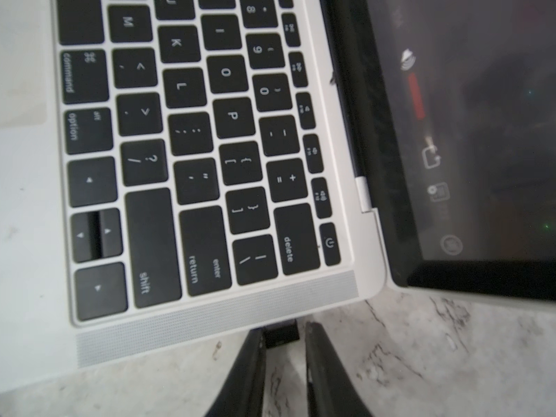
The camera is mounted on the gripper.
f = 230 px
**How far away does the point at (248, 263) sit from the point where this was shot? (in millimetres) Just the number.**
95

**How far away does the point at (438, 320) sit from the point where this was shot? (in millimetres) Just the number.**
114

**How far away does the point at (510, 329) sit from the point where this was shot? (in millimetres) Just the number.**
119

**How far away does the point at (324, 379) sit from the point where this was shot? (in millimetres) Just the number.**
68

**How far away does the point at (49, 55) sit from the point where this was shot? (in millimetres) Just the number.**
90

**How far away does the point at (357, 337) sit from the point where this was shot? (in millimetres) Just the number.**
106

